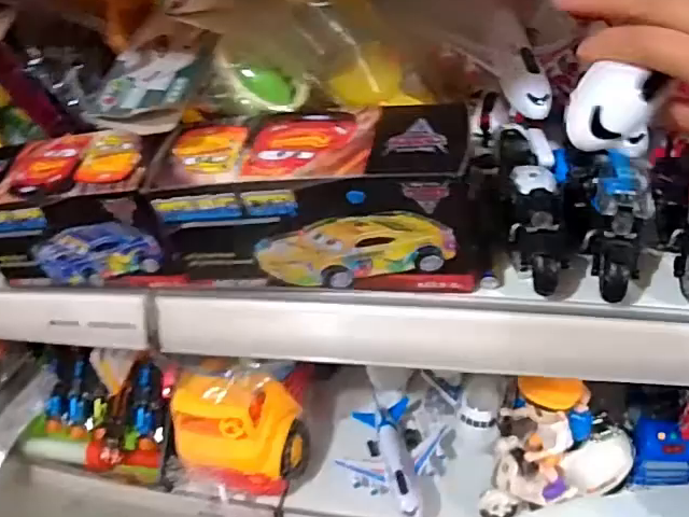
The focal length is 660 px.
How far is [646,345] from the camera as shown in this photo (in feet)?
1.398

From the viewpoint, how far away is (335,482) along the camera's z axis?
80.0cm

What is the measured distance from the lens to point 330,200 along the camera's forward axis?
427 mm

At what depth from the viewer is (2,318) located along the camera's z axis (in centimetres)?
60.1

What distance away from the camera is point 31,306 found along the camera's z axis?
1.924ft

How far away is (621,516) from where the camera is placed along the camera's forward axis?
68.2 cm
